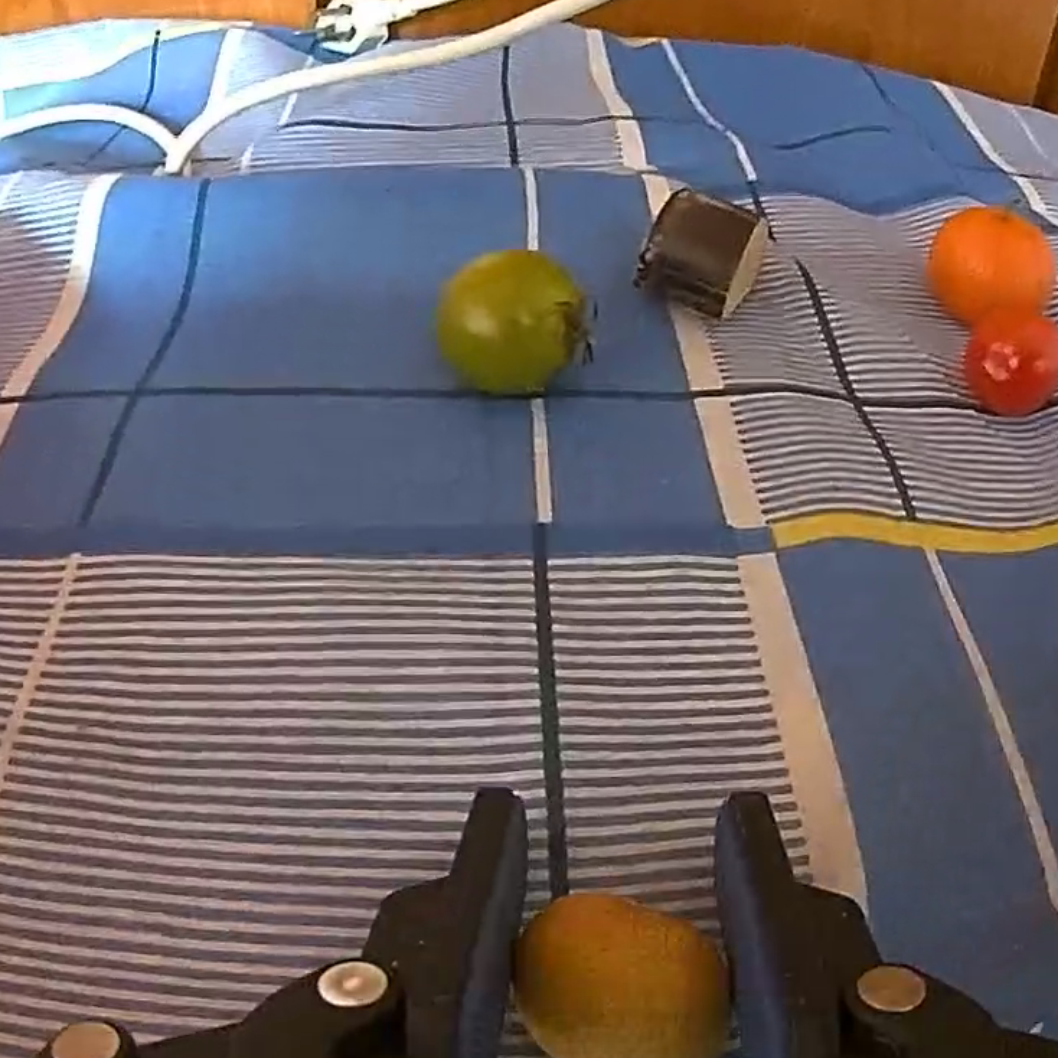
(1) From the camera, how far is the blue checked bedspread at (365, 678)?
a) 14.2cm
b) 6.9cm
c) 3.4cm
Solution: a)
(2) Test: the green tomato at (512, 320) width greater than 2.1cm?
a) No
b) Yes
Solution: b)
(3) How far from the camera would you say the red tomato at (1016, 361) is?
a) 30.7cm
b) 19.8cm
Solution: b)
(4) which is nearer, the brown kiwi or the green tomato at (512, 320)
a) the green tomato
b) the brown kiwi
Solution: b)
